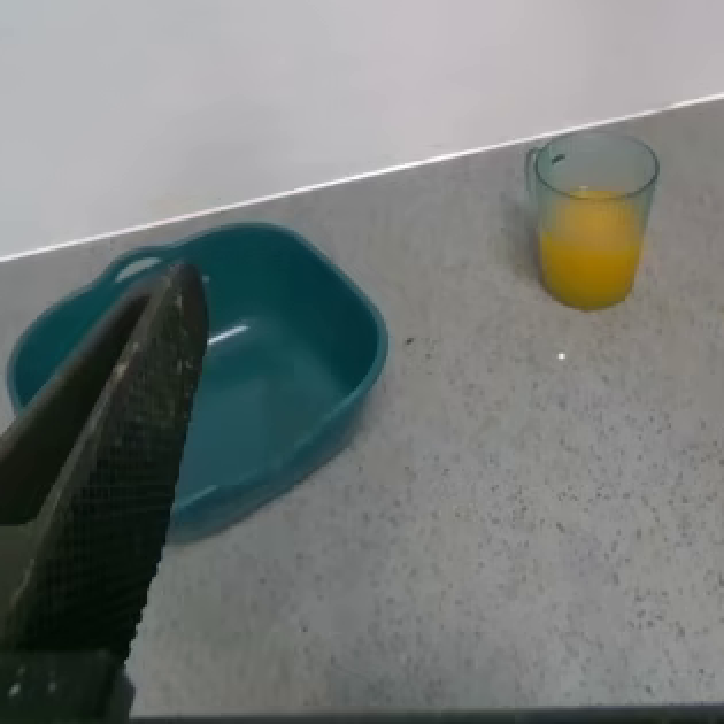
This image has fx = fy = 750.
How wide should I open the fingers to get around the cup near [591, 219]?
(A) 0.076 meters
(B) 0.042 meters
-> A
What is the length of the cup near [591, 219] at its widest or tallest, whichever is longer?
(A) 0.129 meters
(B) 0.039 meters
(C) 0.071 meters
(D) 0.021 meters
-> A
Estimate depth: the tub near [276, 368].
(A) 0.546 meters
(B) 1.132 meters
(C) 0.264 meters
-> A
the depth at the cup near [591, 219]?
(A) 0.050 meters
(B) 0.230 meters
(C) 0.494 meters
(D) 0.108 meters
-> C
